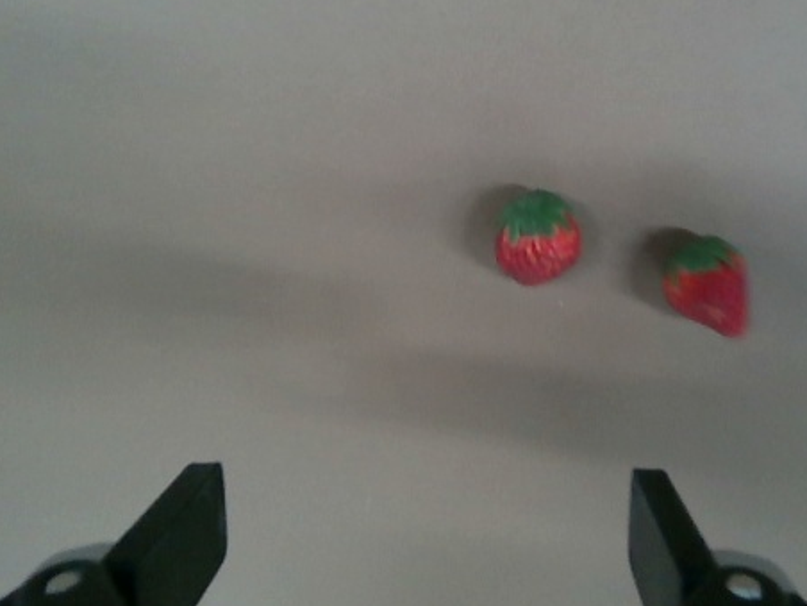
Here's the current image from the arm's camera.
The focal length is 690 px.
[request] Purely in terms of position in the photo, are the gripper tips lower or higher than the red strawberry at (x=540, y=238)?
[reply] The gripper tips are lower in the photo.
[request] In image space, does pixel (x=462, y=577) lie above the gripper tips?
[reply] No.
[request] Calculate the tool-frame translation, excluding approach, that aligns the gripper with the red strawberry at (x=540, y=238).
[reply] 0.032 m right and 0.048 m up in the gripper's frame.
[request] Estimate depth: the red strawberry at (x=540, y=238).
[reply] Maybe 0.237 m.
